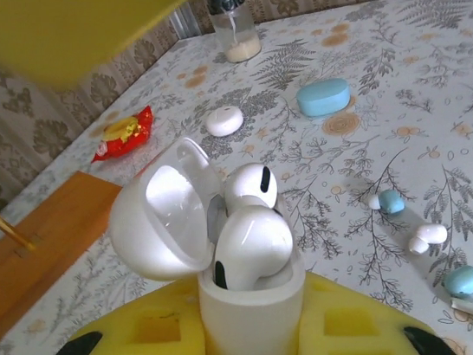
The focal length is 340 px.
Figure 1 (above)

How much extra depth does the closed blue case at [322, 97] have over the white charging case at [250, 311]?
30.7 cm
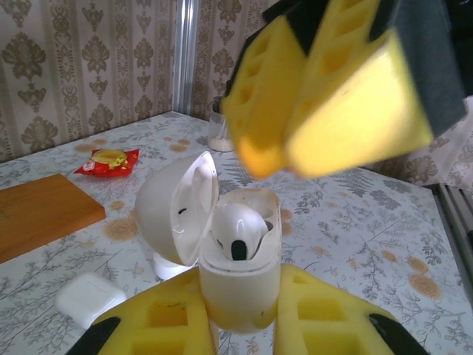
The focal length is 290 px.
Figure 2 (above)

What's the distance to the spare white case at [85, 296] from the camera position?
26.1 cm
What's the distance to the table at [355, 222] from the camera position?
47.7 cm
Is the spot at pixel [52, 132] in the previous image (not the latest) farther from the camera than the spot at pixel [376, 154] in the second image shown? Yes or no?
yes
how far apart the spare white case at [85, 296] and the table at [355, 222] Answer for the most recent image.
39.9 cm
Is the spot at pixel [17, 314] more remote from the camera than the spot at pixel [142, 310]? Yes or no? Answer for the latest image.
yes
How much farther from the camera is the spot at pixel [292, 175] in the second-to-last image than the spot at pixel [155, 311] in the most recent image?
26.4 cm
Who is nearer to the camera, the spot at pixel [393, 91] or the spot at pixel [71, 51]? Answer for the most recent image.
the spot at pixel [393, 91]
